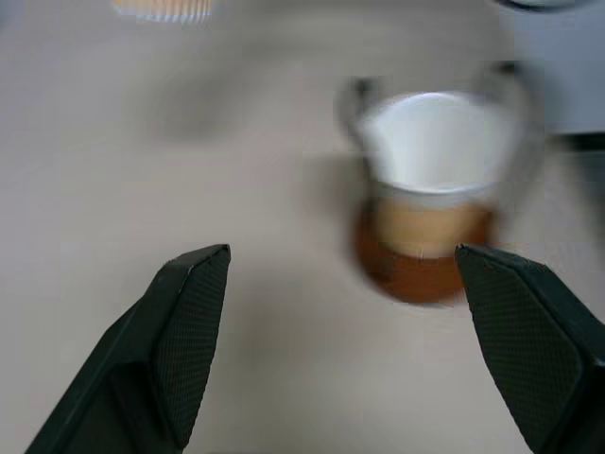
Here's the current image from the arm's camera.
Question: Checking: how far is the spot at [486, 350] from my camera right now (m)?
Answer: 0.087 meters

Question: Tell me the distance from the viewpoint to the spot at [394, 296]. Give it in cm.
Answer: 26.3 centimeters

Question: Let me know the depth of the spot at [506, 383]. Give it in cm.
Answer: 7.8 centimeters

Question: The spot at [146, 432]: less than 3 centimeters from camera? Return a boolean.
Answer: false

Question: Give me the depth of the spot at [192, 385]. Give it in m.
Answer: 0.074 meters

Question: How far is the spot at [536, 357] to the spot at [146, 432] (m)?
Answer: 0.071 meters

